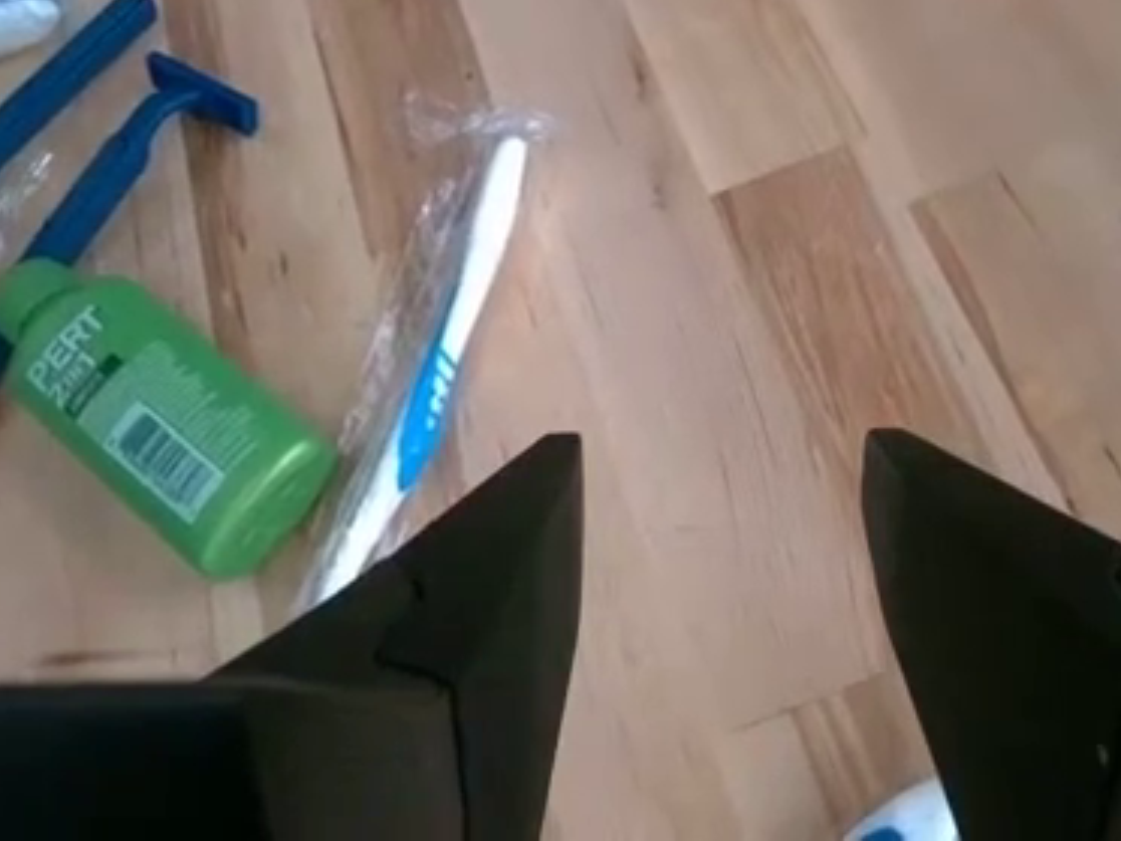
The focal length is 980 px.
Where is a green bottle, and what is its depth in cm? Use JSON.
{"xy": [182, 432], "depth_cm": 21.5}
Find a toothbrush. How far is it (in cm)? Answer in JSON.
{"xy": [396, 462], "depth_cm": 22.1}
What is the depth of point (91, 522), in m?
0.236
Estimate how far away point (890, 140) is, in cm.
24.9
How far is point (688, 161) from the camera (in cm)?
25.5
